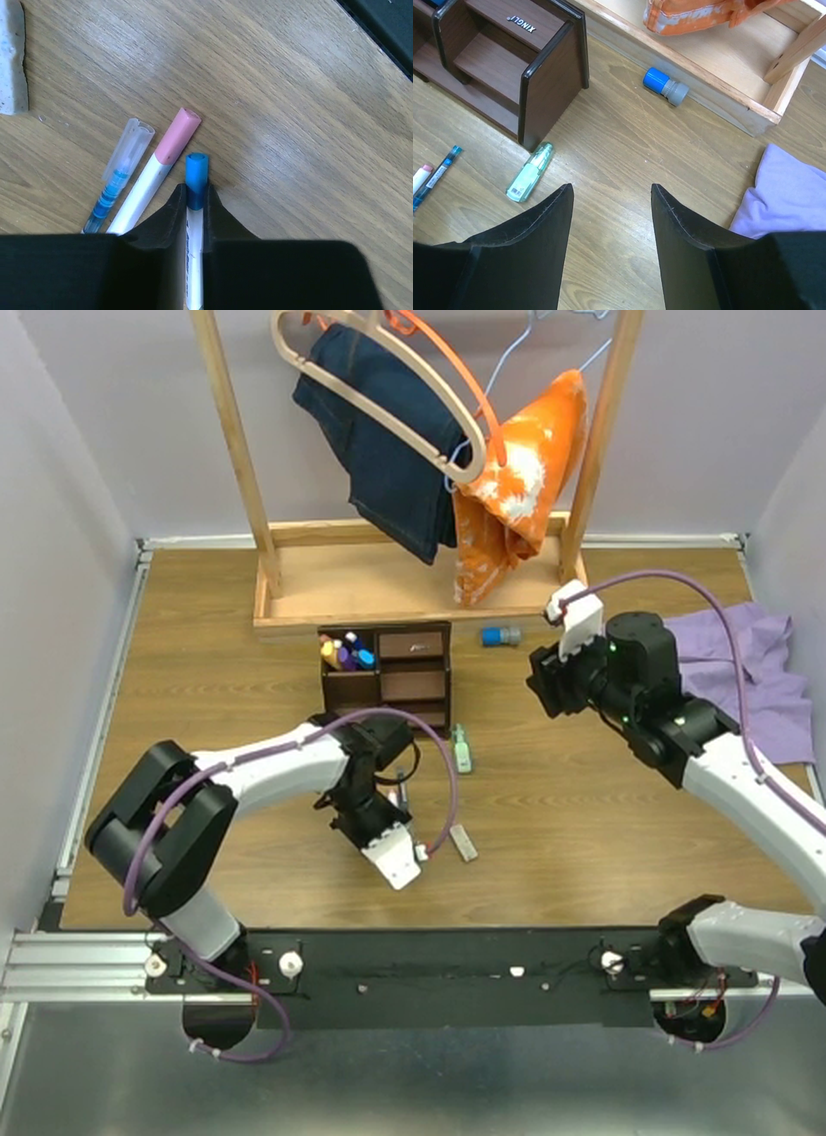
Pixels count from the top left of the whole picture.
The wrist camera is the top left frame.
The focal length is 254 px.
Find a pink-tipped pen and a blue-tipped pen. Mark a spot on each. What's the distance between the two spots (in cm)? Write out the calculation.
Pink-tipped pen: pixel (162, 166), depth ≈ 13.9 cm
Blue-tipped pen: pixel (196, 169), depth ≈ 13.5 cm
Offset in the image plane ≈ 1.9 cm
Depth offset = 13.9 - 13.5 = 0.4 cm
Distance = √(offset in the image plane² + depth offset²) = √(1.9² + 0.4²) = 1.9 cm
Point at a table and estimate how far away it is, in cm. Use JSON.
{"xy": [303, 110], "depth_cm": 13.1}
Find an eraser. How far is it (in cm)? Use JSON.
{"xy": [12, 61], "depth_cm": 12.0}
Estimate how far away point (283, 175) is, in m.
0.146
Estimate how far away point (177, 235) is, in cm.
9.3
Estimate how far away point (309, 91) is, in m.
0.127
